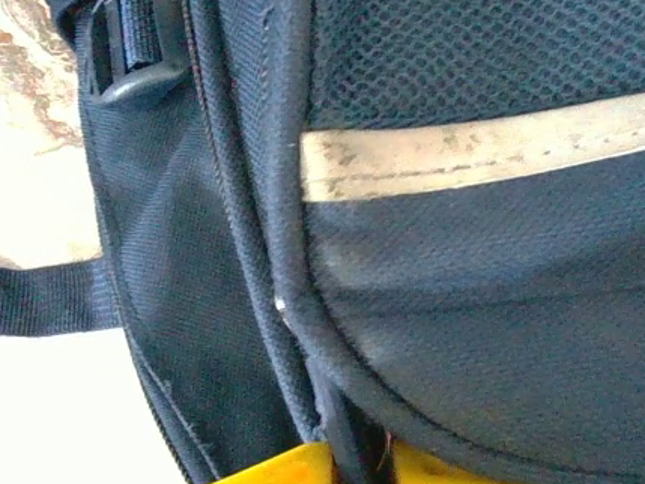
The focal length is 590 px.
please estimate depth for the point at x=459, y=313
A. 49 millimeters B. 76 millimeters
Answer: B.
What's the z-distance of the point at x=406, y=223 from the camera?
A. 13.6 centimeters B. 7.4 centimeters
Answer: B.
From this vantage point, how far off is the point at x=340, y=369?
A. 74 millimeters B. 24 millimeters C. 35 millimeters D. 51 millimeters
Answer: A.
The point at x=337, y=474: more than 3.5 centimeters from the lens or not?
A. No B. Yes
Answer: B.
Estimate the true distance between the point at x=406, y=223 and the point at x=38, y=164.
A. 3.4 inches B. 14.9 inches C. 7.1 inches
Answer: C.
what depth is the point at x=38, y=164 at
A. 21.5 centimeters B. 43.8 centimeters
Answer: A.
